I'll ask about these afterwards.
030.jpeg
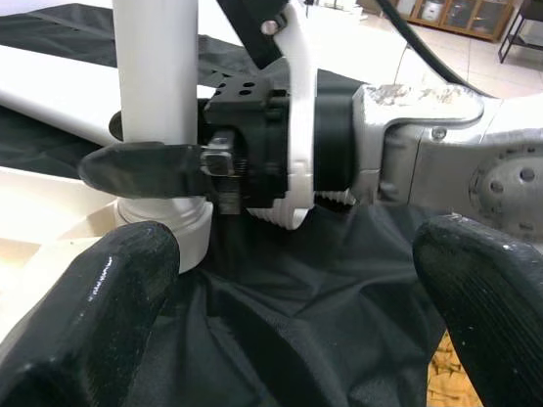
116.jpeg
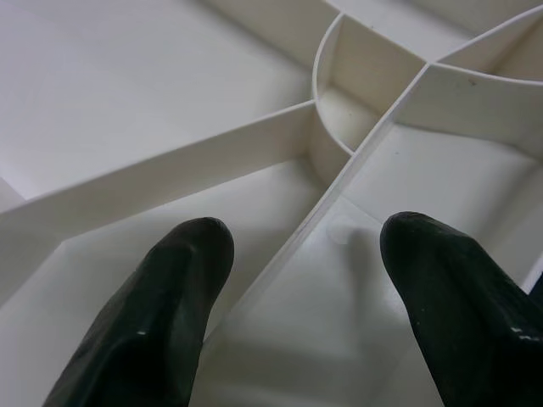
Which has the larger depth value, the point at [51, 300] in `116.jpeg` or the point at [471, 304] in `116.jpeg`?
The point at [51, 300] in `116.jpeg`
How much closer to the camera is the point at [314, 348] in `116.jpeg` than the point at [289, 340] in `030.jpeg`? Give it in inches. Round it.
3in
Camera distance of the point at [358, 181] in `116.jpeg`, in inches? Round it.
5in
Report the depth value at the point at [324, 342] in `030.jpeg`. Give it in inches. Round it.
8in
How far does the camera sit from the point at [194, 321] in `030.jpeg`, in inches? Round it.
8in
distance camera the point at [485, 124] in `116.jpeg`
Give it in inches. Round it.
5in
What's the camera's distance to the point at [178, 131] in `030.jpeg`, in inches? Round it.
7in
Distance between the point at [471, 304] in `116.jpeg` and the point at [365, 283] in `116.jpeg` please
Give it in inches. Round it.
2in
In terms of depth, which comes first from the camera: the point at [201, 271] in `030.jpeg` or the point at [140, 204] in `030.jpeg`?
The point at [140, 204] in `030.jpeg`
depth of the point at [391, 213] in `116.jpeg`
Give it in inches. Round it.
5in
